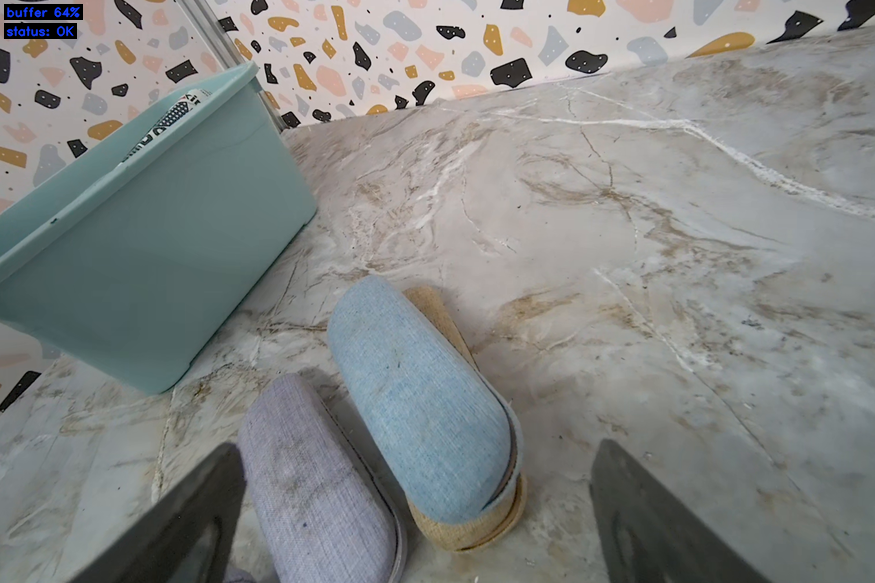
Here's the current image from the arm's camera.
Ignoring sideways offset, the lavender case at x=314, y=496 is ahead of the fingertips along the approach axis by 69 mm.
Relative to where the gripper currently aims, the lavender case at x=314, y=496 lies 57 mm to the left and 123 mm down.
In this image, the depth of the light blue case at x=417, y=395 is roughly 195 mm.
